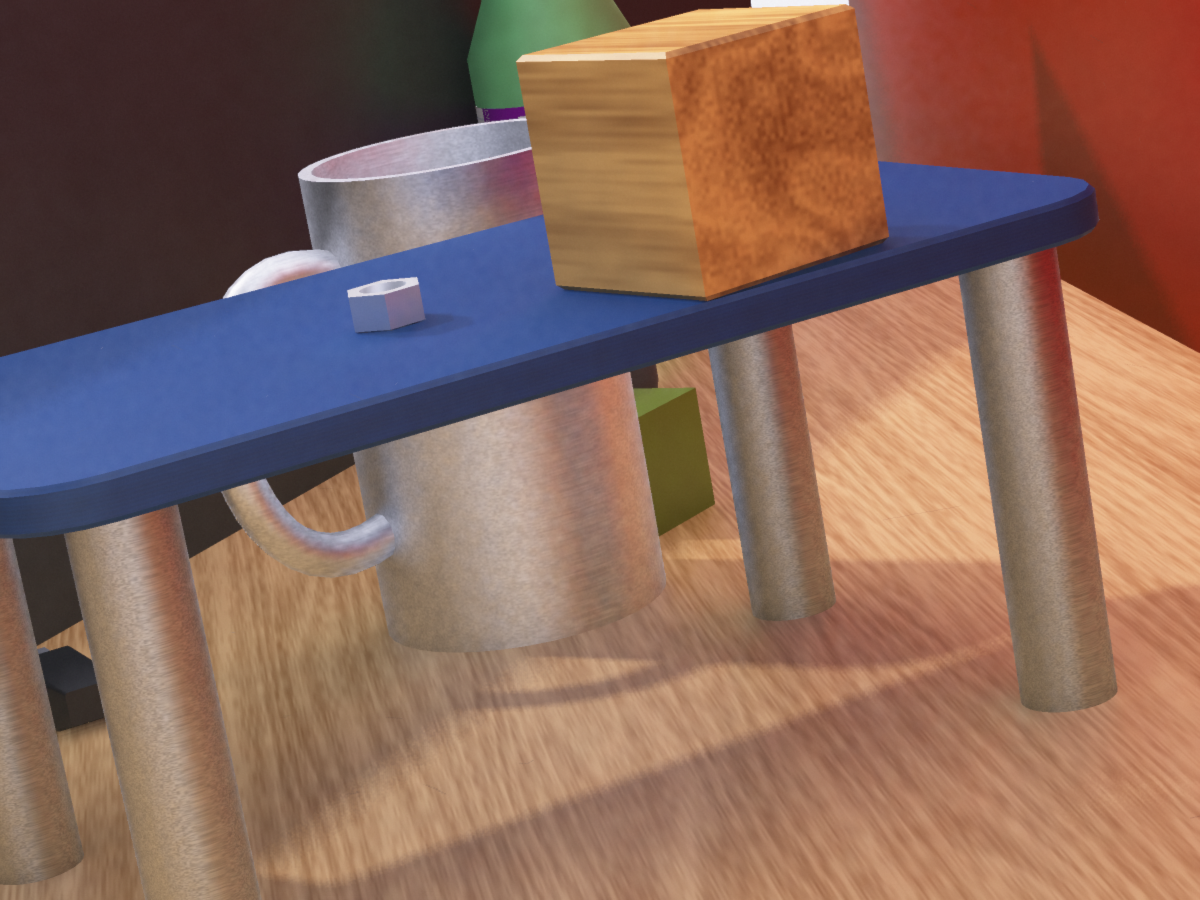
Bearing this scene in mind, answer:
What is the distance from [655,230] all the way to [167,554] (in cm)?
10.5

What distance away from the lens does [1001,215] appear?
555 millimetres

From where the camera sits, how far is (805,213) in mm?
536

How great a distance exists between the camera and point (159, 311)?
2.618ft

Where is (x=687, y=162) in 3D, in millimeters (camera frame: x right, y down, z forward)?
(15, -49, 520)

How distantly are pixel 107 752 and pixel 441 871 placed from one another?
12.8cm

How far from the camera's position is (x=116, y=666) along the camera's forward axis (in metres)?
0.488

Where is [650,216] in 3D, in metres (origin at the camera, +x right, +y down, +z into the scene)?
(0.009, -0.040, 0.530)

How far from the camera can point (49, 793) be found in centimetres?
58.7

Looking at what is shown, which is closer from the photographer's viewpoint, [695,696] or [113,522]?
[113,522]

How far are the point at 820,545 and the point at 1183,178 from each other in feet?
1.118

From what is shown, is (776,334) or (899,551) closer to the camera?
(776,334)

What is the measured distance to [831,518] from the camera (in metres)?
0.737

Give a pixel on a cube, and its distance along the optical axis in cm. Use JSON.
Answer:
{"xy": [704, 151], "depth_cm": 52.2}

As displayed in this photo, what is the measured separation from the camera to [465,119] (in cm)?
93.9

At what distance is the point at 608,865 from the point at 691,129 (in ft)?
0.430

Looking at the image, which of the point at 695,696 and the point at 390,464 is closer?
the point at 695,696

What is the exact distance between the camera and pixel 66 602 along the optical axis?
2.492 ft
